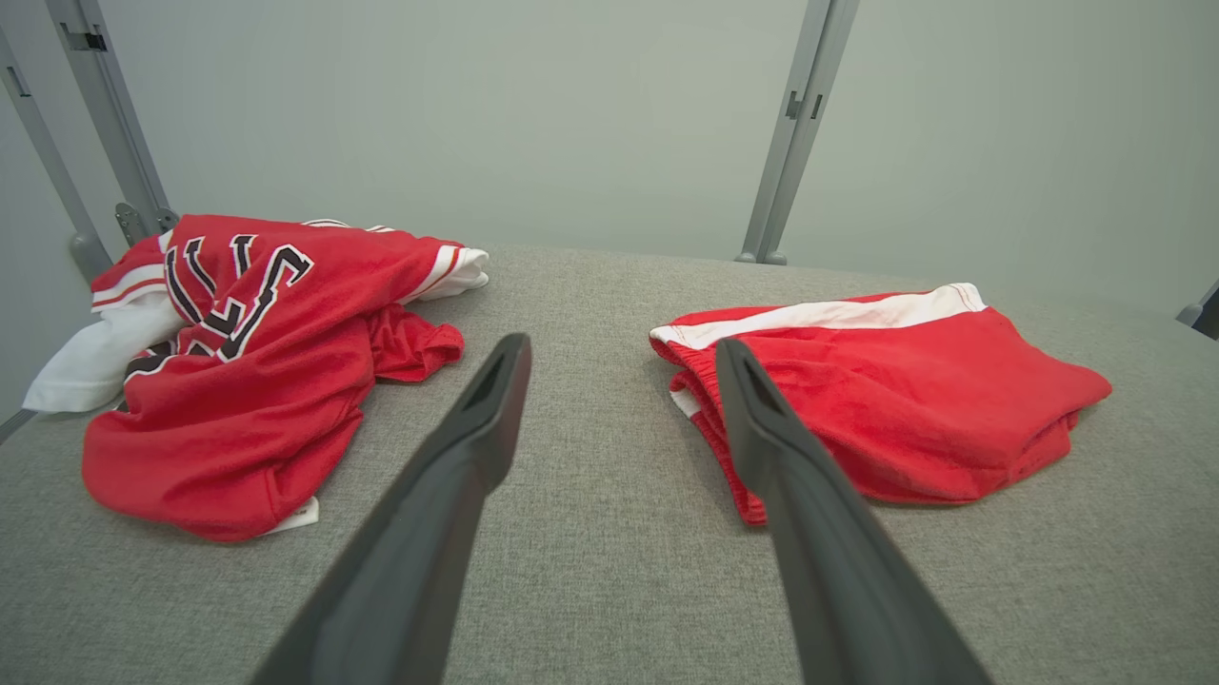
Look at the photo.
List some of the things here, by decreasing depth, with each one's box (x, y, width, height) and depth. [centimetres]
1. red folded garment: [650, 284, 461, 240], 26.9 cm
2. red folded garment: [83, 216, 387, 325], 20.2 cm

